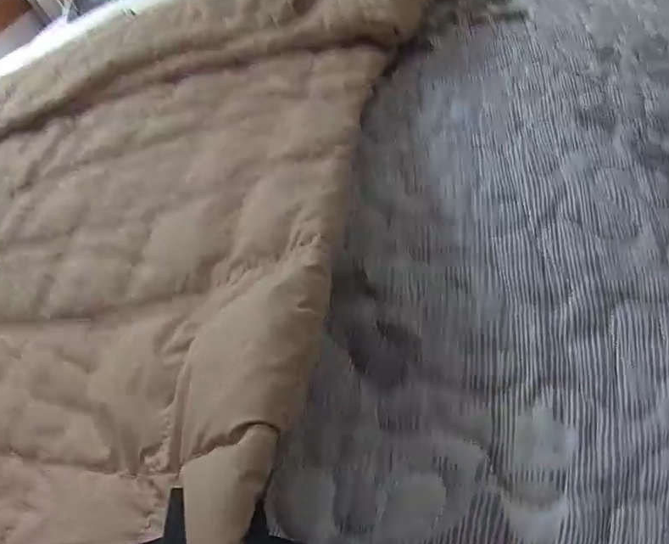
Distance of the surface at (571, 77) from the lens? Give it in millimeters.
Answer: 249
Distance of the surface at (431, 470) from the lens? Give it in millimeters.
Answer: 142
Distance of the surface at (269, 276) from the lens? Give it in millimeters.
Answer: 176
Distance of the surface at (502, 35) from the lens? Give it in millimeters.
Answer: 297
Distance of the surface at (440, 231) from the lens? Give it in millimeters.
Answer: 202
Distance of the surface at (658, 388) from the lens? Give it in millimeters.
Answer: 139
